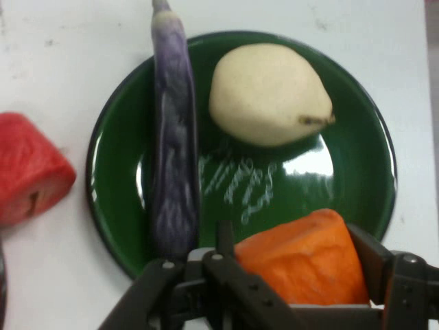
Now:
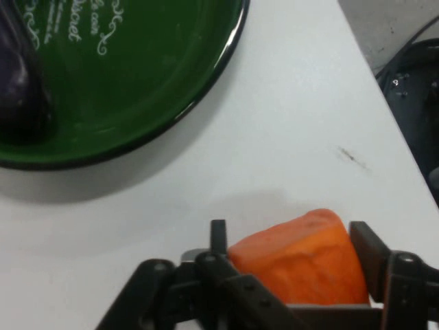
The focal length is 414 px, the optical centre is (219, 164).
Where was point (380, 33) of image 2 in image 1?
out of view
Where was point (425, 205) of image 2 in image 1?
out of view
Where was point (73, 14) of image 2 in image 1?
[234, 180]
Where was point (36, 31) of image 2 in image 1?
[202, 180]
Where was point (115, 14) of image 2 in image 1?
[265, 195]
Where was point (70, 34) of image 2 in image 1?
[226, 195]
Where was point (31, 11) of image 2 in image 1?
[203, 163]
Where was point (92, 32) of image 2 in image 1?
[243, 201]
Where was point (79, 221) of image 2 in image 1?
out of view
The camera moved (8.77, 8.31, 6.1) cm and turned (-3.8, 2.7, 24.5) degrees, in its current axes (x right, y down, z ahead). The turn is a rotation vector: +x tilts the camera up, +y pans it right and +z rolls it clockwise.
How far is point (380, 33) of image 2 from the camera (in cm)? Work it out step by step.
In image 1: out of view, so can't triangulate
Depth ≈ 81.7 cm
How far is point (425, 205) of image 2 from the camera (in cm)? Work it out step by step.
In image 1: out of view, so can't triangulate
Depth ≈ 22.9 cm
